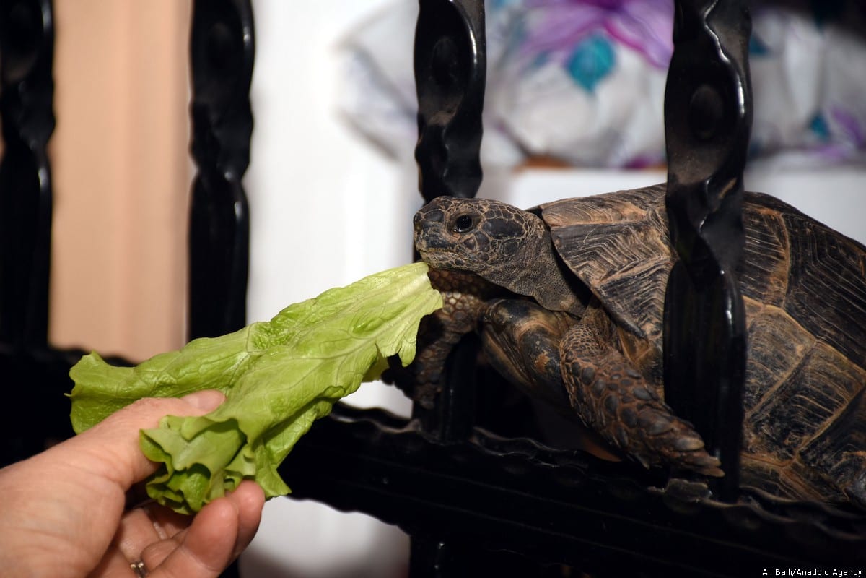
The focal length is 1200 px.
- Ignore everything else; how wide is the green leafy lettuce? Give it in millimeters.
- About 62 mm
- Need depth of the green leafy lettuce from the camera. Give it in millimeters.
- About 431 mm
